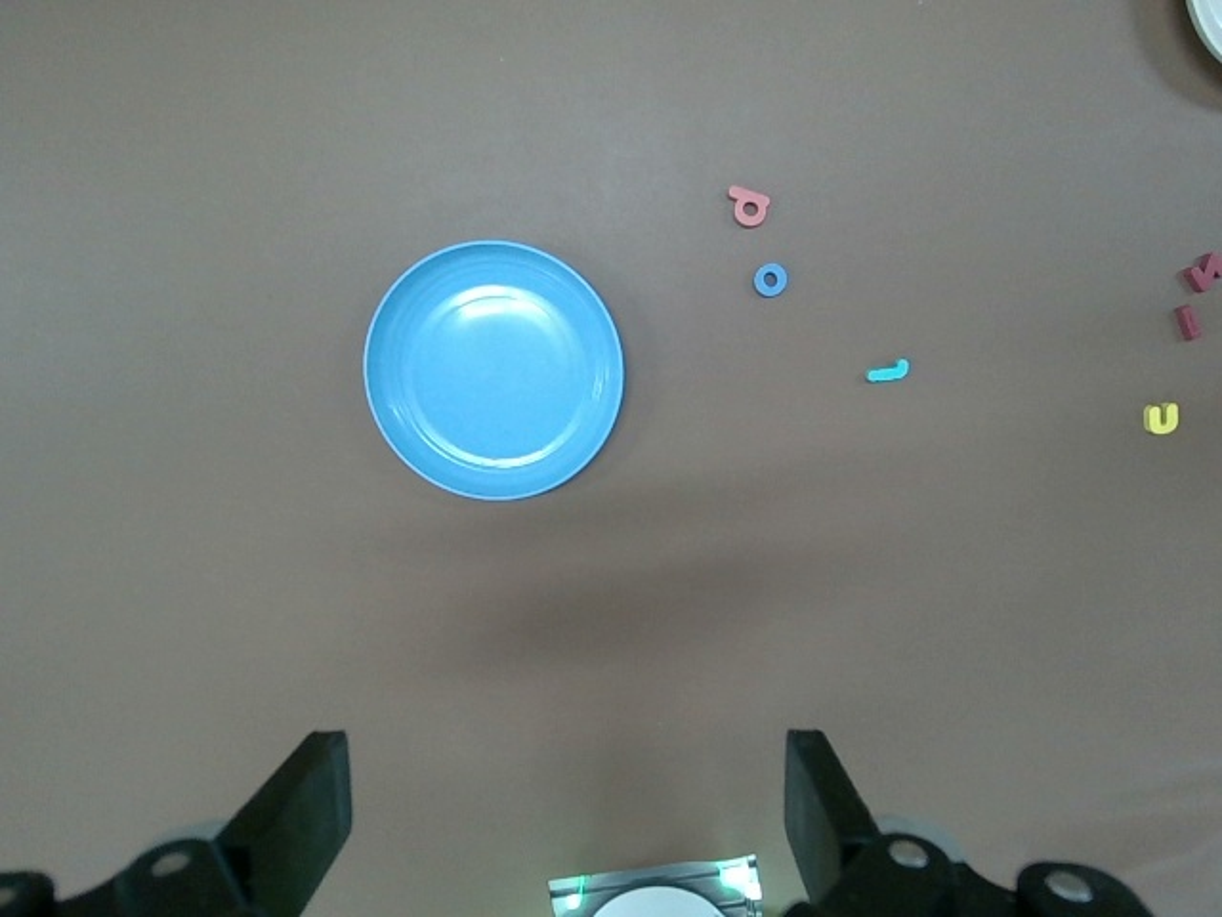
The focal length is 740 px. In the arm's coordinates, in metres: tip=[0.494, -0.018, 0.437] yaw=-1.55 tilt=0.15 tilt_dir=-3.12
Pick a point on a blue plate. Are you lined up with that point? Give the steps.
Blue plate: pixel (493, 358)
Where the gripper would land: (603, 420)
Error right in the image ≈ -0.085 m
Error up in the image ≈ 0.049 m
Image right, in the arm's axes = (cos(yaw), sin(yaw)) = (cos(-1.55), sin(-1.55)) = (0.021, -1.000)
Image up, in the arm's axes = (-sin(yaw), cos(yaw)) = (1.000, 0.021)
Move = error right * image right + error up * image up = -0.085 * (0.021, -1.000) + 0.049 * (1.000, 0.021) = (0.047, 0.086) m
Target = tip + move = (0.494, -0.018) + (0.047, 0.086) = (0.541, 0.068) m
Distance to move = sqrt(0.047^2 + 0.086^2) = 0.098 m
Lined up (within 0.02 m)? 0.098 >= 0.02, so no
